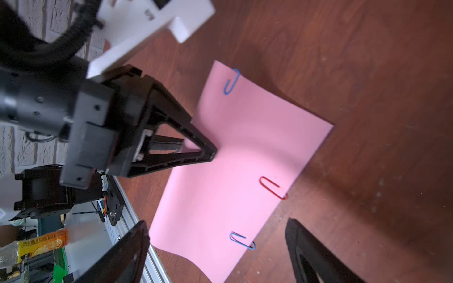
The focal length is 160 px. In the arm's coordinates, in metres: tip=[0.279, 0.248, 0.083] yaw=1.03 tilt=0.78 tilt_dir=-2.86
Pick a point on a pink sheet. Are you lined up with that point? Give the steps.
Pink sheet: pixel (244, 146)
Spot straight below the gripper: (263, 197)
Error right in the picture ≈ -0.018 m
Error up in the picture ≈ 0.045 m
Picture right, in the arm's axes = (cos(yaw), sin(yaw)) = (cos(1.03), sin(1.03)) = (0.515, 0.857)
Picture up, in the arm's axes = (-sin(yaw), cos(yaw)) = (-0.857, 0.515)
Move = error right × picture right + error up × picture up = -0.018 × (0.515, 0.857) + 0.045 × (-0.857, 0.515) = (-0.048, 0.008) m
Goal = tip + move = (0.279, 0.248) + (-0.048, 0.008) = (0.231, 0.256) m
Length of the move = √((-0.048)² + 0.008²) = 0.049 m
Lined up (within 0.02 m)? 0.049 ≥ 0.02, so no
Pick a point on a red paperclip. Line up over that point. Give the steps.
Red paperclip: pixel (271, 188)
Spot straight below the gripper: (263, 197)
Error right in the picture ≈ 0.008 m
Error up in the picture ≈ 0.010 m
Picture right, in the arm's axes = (cos(yaw), sin(yaw)) = (cos(1.03), sin(1.03)) = (0.515, 0.857)
Picture up, in the arm's axes = (-sin(yaw), cos(yaw)) = (-0.857, 0.515)
Move = error right × picture right + error up × picture up = 0.008 × (0.515, 0.857) + 0.010 × (-0.857, 0.515) = (-0.004, 0.012) m
Goal = tip + move = (0.279, 0.248) + (-0.004, 0.012) = (0.275, 0.260) m
Length of the move = √((-0.004)² + 0.012²) = 0.013 m
Already lined up (within 0.02 m)? 0.013 < 0.02, so yes
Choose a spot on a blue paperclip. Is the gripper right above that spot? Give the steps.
Blue paperclip: pixel (241, 241)
Spot straight below the gripper: (263, 197)
Error right in the picture ≈ -0.024 m
Error up in the picture ≈ -0.047 m
Picture right, in the arm's axes = (cos(yaw), sin(yaw)) = (cos(1.03), sin(1.03)) = (0.515, 0.857)
Picture up, in the arm's axes = (-sin(yaw), cos(yaw)) = (-0.857, 0.515)
Move = error right × picture right + error up × picture up = -0.024 × (0.515, 0.857) + (-0.047) × (-0.857, 0.515) = (0.028, -0.045) m
Goal = tip + move = (0.279, 0.248) + (0.028, -0.045) = (0.307, 0.203) m
Length of the move = √(0.028² + (-0.045)²) = 0.053 m
Lined up (within 0.02 m)? 0.053 ≥ 0.02, so no
